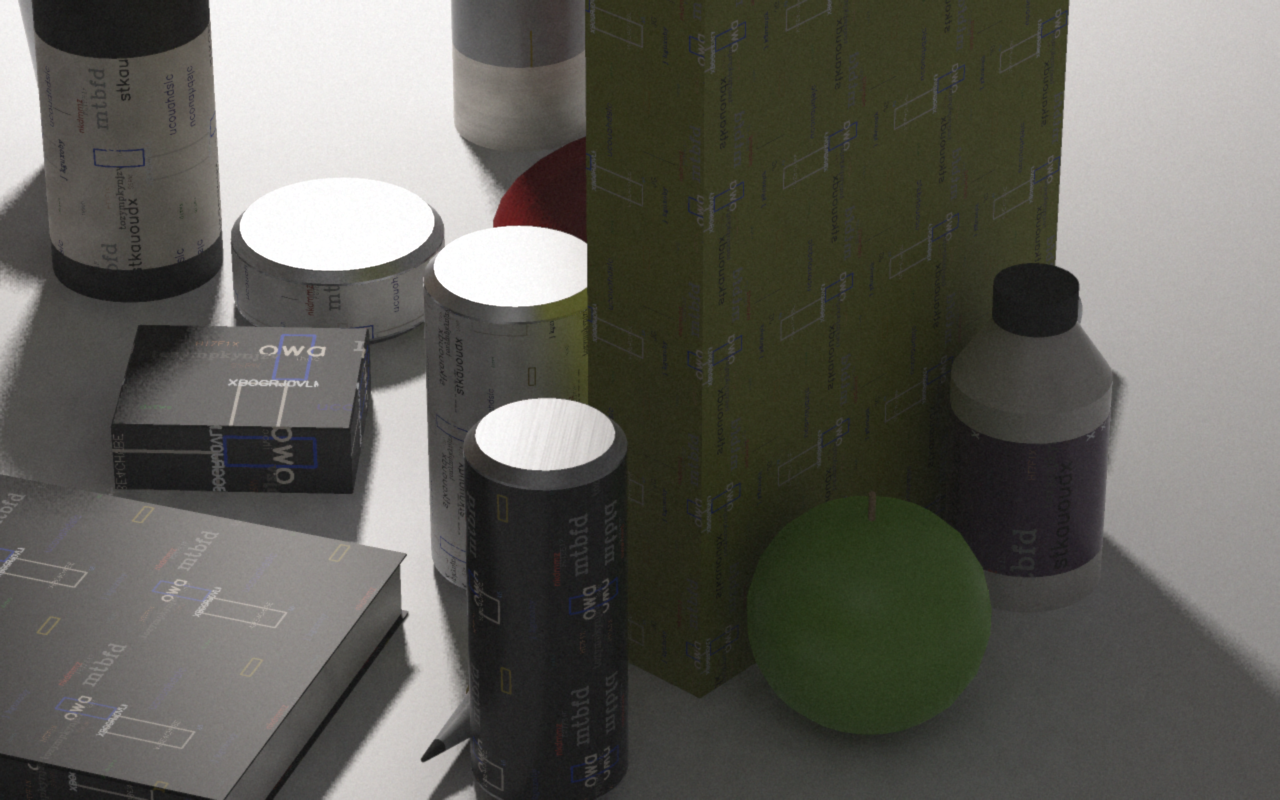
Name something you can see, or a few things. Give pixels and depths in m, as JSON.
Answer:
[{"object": "box", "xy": [242, 409], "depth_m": 1.646}, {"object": "can", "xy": [335, 257], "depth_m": 1.734}]

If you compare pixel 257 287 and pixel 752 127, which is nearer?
pixel 752 127

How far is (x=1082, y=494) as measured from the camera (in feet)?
5.12

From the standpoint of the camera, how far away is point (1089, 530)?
1.57 m

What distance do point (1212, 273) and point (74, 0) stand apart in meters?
0.47

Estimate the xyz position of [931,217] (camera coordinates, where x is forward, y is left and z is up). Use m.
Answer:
(1.537, -0.101, 0.063)

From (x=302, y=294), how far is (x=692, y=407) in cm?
29.6

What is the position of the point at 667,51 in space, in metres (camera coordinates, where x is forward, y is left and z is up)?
(1.417, -0.009, 0.112)

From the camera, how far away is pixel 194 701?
58.57 inches

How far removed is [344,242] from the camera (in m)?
1.75

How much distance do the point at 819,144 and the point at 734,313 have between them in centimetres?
6.3

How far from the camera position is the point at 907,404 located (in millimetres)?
1567

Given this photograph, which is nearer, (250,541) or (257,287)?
(250,541)

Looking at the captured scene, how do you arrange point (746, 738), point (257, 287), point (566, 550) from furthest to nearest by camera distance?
point (257, 287), point (746, 738), point (566, 550)

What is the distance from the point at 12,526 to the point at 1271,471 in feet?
1.54

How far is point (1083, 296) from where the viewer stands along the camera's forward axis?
1778mm

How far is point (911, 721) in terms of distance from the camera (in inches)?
58.75

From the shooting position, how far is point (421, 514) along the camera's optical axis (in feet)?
5.37
